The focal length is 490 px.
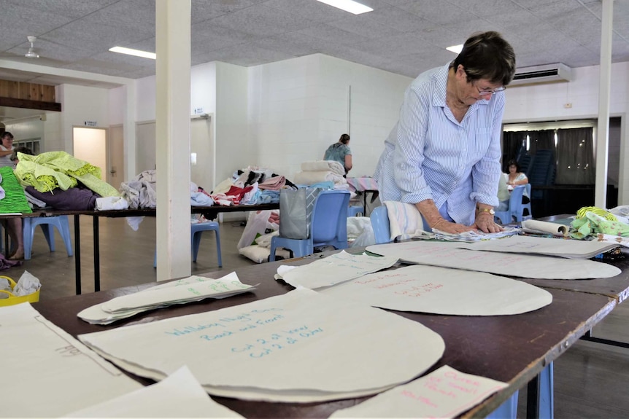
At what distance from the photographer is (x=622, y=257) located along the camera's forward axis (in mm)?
1203

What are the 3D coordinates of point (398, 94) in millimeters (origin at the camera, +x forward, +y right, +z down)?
(9344, 1608, -2219)

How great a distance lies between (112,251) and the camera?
5.11 meters

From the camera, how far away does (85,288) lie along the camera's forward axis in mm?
3469

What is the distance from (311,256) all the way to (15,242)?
169 inches

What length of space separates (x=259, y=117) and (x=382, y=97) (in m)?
2.31

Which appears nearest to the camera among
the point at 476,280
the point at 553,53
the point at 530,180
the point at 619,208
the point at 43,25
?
the point at 476,280

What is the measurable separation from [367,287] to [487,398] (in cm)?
42

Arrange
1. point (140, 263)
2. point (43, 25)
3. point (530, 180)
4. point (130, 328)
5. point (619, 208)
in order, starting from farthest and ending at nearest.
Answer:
point (530, 180) → point (43, 25) → point (140, 263) → point (619, 208) → point (130, 328)

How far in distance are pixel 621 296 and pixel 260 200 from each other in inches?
136

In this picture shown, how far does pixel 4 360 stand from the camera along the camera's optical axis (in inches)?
19.7

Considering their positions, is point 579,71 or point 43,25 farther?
point 579,71

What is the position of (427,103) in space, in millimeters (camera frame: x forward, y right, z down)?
(1676, 389, -368)

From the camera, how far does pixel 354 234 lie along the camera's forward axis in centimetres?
439

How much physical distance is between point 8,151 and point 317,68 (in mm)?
4675

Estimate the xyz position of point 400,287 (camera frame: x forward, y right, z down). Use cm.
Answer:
(84, 15, 14)

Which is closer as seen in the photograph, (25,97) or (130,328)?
(130,328)

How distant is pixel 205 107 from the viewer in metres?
8.43

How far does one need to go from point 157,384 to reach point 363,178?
6925 mm

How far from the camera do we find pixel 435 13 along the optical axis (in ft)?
18.8

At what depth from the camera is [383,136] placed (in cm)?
910

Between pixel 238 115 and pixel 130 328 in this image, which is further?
pixel 238 115

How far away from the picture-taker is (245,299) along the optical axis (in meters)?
0.78
